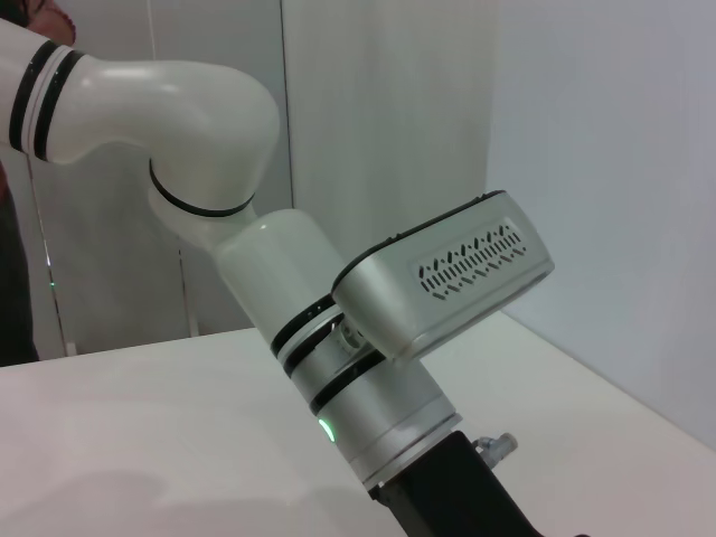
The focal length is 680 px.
What's the distance from my viewpoint to the surface at [201, 319] (centimetres)? Write numbers in words.
One hundred ninety-eight centimetres
Which is nearer to us in this shot, the surface at [30, 487] or the surface at [511, 140]?
The surface at [30, 487]
Is the surface at [545, 184] set back farther from the camera than the surface at [681, 178]? Yes or no?
Yes
